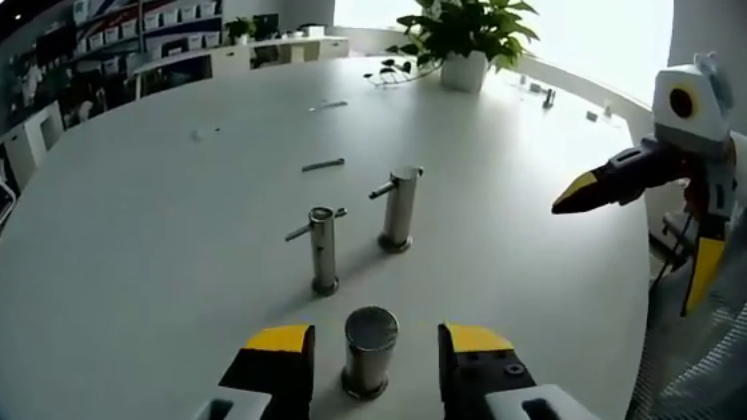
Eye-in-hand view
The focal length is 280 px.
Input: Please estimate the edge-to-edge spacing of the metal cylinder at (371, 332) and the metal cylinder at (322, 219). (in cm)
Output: 6
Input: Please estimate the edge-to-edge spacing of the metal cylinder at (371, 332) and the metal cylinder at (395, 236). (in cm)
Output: 10
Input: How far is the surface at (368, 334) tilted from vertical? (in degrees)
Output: 88
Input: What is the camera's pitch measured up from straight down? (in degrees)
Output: 53
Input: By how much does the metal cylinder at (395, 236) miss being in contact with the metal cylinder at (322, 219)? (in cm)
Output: 5
